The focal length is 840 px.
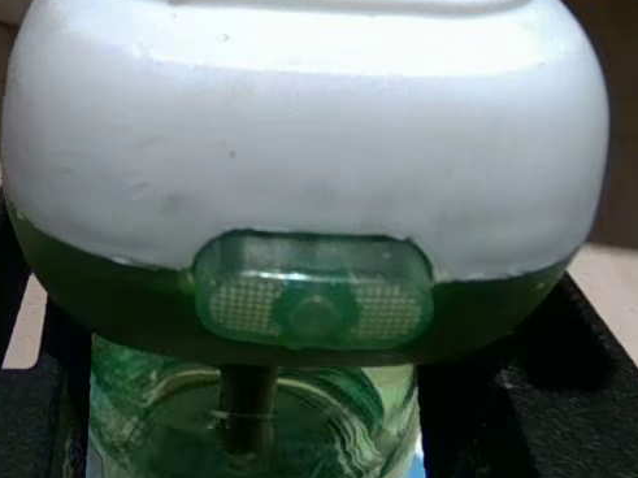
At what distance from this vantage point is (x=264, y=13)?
6.2 cm

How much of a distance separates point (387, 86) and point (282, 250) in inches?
0.56

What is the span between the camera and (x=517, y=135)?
2.57 inches

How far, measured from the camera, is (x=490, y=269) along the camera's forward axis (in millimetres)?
69

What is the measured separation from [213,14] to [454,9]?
0.018 meters

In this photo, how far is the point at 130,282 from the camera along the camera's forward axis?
6.5 centimetres

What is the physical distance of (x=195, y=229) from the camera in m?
0.062

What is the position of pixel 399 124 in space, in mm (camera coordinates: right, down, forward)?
(6, -8, 62)

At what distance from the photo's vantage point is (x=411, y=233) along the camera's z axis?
0.065 m

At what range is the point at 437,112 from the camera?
63mm

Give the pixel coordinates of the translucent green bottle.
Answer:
(254, 460)

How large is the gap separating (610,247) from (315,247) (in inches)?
8.77

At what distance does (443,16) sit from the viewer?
6.5 centimetres

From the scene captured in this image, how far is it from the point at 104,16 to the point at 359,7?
0.063 ft

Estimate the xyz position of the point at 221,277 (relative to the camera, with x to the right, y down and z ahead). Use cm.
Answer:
(-0.7, 0.3, 6.3)
